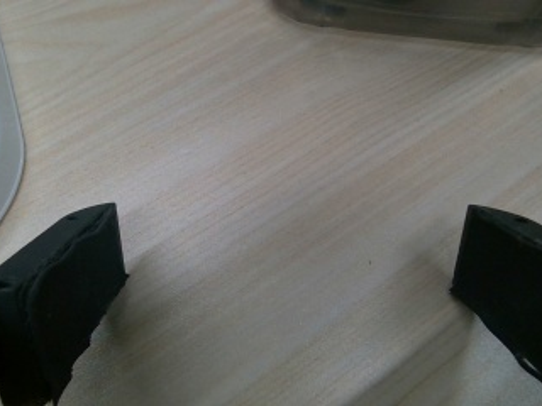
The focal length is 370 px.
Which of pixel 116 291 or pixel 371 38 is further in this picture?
pixel 371 38

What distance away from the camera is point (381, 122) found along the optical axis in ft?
0.42

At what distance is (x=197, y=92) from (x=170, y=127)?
0.02 meters

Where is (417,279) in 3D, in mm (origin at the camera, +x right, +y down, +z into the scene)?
(41, 21, 104)

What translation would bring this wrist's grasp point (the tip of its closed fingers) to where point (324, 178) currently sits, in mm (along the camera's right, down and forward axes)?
(12, -15, 3)

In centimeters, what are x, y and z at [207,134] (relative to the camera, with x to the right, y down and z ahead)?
(-2.1, -2.3, 12.2)

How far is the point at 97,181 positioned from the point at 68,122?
0.03 metres

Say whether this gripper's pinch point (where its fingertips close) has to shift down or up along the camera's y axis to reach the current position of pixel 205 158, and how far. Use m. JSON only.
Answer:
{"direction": "up", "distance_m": 0.022}

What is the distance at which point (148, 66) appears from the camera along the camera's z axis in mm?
135

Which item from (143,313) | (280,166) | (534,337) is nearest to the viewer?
(534,337)

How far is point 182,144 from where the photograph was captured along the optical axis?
12.0 centimetres

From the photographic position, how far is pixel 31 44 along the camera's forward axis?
13.8 cm

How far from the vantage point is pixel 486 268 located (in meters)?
0.08

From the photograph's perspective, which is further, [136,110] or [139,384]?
[136,110]

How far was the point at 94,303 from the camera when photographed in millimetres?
74

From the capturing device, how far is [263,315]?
0.10 metres

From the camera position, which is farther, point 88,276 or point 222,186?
point 222,186

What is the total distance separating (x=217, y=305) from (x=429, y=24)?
13.3 centimetres

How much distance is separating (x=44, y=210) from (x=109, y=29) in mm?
79

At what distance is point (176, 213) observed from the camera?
0.11 m

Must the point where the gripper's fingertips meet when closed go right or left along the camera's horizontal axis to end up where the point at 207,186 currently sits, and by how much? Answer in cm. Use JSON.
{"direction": "left", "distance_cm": 2.5}

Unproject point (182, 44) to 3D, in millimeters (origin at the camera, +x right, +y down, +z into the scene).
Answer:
(-34, -61, 140)

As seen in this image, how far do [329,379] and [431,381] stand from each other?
0.03 metres

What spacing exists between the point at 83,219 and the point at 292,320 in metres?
0.06

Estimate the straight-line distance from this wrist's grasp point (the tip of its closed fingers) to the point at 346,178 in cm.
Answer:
2.4

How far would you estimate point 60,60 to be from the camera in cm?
13.5

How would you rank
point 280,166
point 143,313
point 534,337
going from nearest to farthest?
point 534,337, point 143,313, point 280,166
